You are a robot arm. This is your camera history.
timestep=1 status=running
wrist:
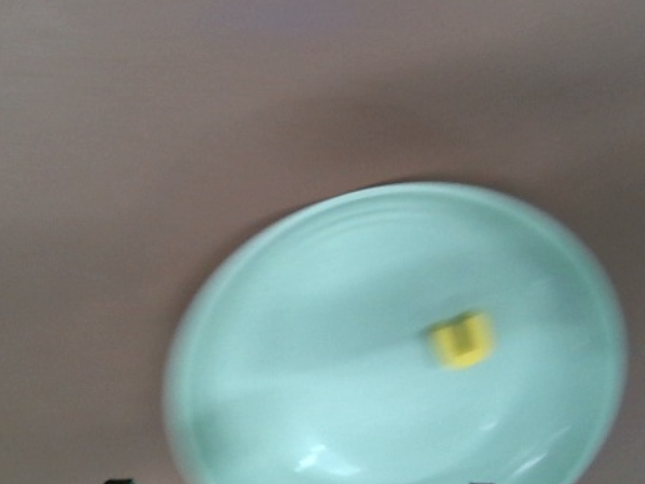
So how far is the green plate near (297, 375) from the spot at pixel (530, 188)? approx 132 millimeters
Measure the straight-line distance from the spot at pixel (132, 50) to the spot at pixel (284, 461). Roughly 191 millimeters.
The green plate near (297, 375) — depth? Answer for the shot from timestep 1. Approximately 259 millimeters.
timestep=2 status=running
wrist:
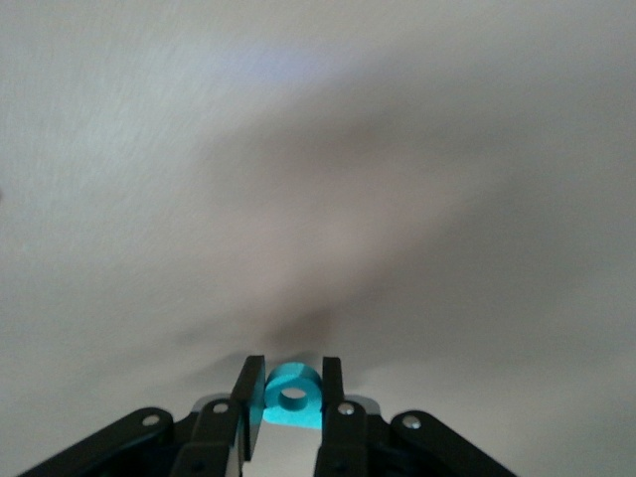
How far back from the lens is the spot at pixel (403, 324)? I'd estimate 169 millimeters.
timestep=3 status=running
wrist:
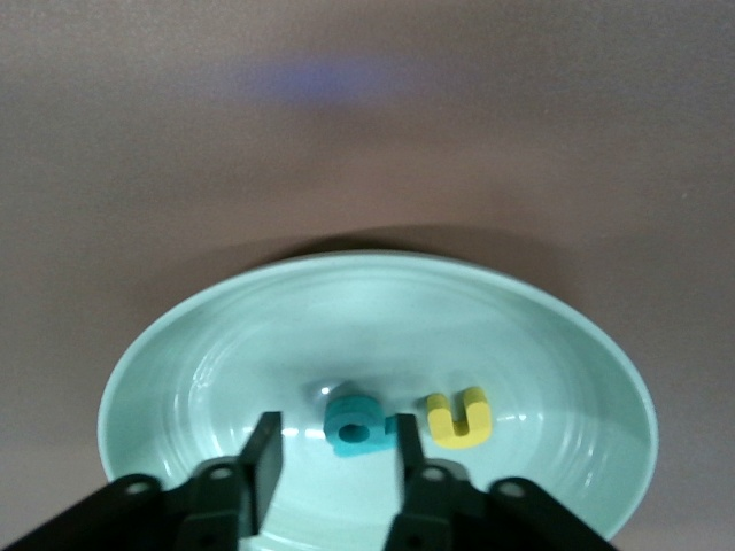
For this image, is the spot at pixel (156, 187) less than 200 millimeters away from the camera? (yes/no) yes
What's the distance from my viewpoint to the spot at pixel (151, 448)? It's about 171 millimeters away.
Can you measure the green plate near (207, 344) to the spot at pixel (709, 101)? Approximately 165 millimeters.
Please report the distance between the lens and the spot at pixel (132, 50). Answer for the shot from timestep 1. Estimated at 220 millimeters.
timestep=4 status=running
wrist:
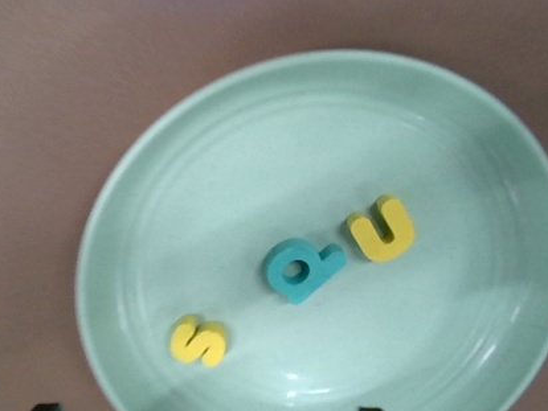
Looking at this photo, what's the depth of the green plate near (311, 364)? It's 238 millimeters away.
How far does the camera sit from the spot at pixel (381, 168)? About 211 millimeters.
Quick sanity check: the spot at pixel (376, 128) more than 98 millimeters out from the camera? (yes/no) yes
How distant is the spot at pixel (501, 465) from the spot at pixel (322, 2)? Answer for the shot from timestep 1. About 229 millimeters apart.
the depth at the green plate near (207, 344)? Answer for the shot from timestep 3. 152 millimeters, roughly.
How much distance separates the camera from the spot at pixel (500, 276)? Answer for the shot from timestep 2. It's about 164 millimeters away.
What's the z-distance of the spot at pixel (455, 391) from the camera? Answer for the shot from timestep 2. Somewhere near 180 millimeters.
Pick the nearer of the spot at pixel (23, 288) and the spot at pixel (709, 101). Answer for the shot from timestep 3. Going with the spot at pixel (709, 101).
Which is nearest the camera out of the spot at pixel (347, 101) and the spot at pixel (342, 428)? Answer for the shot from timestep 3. The spot at pixel (347, 101) is closer to the camera.
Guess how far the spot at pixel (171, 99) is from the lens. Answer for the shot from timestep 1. Somewhere near 225 millimeters.
